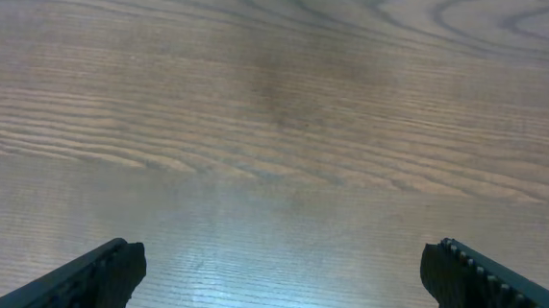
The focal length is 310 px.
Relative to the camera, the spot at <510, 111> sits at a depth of 40.4 centimeters.
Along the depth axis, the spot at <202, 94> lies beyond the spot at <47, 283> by 32.5 centimeters.
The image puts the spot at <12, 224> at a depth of 36.4 centimeters.
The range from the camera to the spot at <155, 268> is 36.4 centimeters.
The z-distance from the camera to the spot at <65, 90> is 38.5 centimeters.
